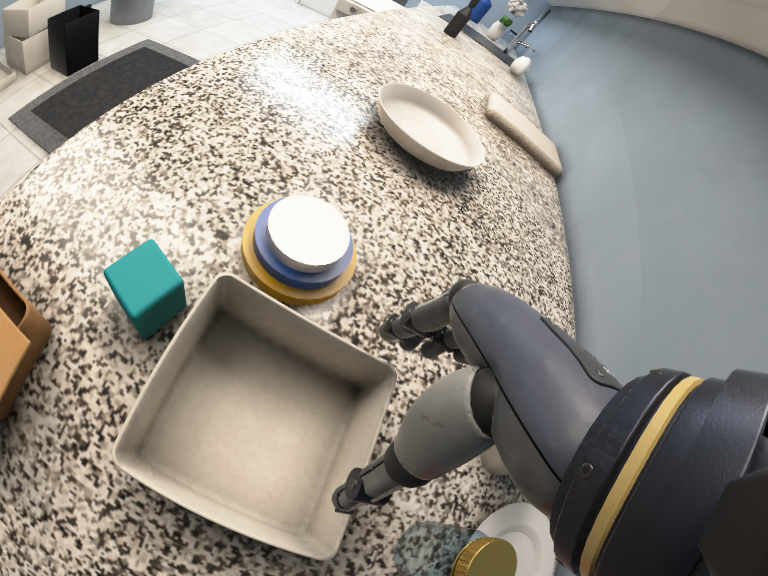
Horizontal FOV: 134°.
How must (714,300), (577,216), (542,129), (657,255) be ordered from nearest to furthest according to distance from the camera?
(714,300)
(657,255)
(577,216)
(542,129)

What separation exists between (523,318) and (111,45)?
303.3cm

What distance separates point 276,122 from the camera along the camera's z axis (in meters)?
0.40

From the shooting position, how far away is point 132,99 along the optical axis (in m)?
0.30

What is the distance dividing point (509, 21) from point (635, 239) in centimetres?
236.7

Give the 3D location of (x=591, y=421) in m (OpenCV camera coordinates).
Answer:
(0.049, 0.031, 0.062)

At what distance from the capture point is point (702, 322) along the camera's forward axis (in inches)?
11.81

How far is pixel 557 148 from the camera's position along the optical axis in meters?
0.94

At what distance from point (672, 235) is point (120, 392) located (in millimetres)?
758

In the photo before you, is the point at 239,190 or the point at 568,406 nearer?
the point at 568,406

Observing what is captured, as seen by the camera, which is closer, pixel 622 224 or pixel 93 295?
pixel 93 295

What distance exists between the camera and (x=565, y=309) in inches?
21.31

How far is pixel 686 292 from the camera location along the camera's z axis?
1.131 ft

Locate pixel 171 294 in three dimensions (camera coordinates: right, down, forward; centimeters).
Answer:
(-15.5, 0.5, 20.4)

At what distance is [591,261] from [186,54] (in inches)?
106.18

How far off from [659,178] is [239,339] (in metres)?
0.77

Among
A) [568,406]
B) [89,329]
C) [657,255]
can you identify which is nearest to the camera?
[568,406]

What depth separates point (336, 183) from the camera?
15.65 inches

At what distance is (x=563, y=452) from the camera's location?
0.197 feet

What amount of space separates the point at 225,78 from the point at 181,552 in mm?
583

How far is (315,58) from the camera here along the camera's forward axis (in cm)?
53.6

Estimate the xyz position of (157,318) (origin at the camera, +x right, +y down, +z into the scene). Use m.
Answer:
(-0.174, 0.023, 0.209)

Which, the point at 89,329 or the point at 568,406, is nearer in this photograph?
the point at 568,406
